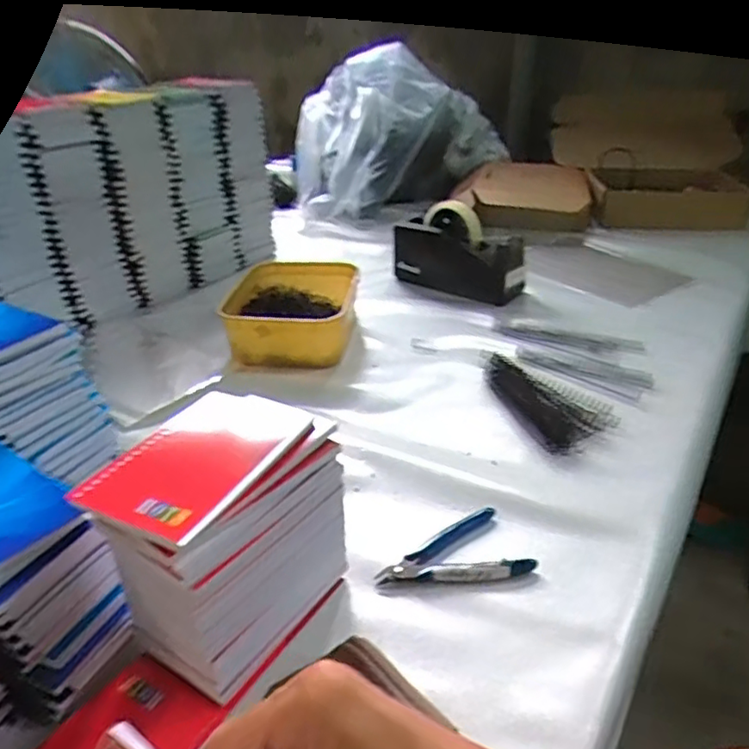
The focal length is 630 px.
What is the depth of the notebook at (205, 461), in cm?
38.2
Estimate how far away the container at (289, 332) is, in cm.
83.1
